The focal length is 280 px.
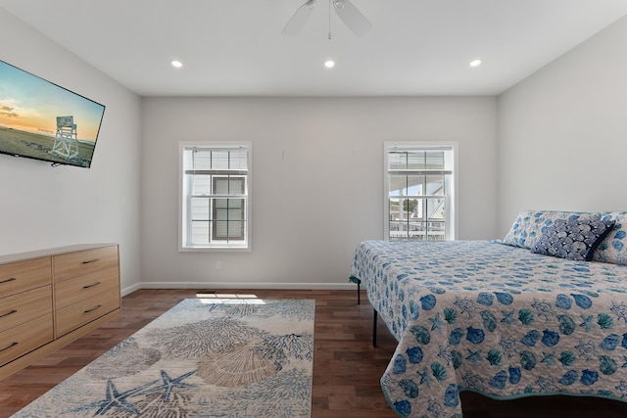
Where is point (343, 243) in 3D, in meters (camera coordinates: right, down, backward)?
(0.42, 0.48, -3.94)

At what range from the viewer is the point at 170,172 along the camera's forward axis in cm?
397

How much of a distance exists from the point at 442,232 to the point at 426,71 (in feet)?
7.10

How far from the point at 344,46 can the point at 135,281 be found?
12.8 feet

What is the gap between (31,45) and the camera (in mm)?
2465

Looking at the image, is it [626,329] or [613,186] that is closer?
[626,329]

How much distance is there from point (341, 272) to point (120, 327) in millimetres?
2550

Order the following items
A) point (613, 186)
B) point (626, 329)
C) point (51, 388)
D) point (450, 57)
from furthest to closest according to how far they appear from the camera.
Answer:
point (450, 57) > point (613, 186) > point (51, 388) > point (626, 329)

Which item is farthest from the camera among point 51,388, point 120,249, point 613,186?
point 120,249

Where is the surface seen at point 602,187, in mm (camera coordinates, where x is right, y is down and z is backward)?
(2577, -192, -2514)

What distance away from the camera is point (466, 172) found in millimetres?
3924

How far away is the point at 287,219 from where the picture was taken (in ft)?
13.0

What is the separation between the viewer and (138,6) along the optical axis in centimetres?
218

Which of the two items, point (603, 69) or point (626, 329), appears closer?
point (626, 329)

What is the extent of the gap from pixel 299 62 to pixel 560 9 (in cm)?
223

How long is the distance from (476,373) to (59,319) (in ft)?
9.63

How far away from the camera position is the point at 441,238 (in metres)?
4.08

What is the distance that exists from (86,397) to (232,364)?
83 centimetres

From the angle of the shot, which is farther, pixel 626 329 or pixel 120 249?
pixel 120 249

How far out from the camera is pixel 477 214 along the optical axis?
12.9ft

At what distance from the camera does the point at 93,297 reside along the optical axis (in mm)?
2604

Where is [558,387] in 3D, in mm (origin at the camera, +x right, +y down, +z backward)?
(1065, 774, -1226)

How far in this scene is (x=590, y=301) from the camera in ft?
3.97
